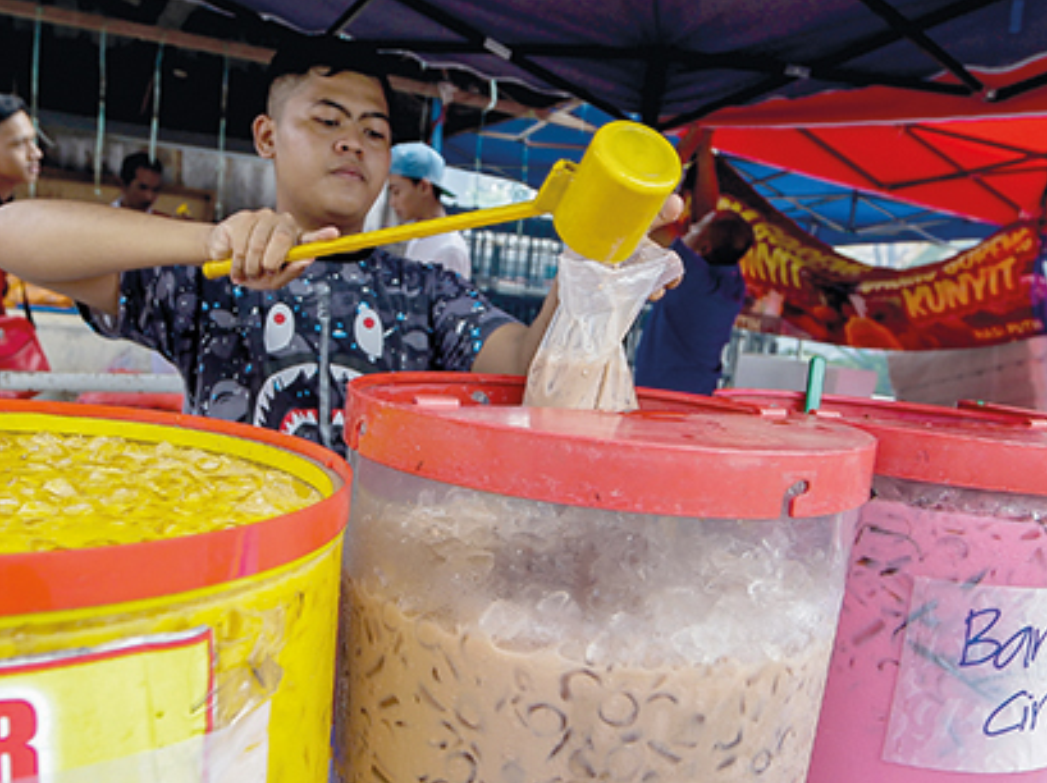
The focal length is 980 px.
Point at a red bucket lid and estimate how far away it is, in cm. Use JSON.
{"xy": [605, 451], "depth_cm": 50.8}
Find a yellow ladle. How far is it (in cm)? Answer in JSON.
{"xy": [567, 193], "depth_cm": 70.7}
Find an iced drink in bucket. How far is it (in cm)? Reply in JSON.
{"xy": [953, 699], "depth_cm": 66.6}
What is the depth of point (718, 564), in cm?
55.9
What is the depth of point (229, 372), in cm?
118.0
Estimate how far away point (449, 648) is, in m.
0.544
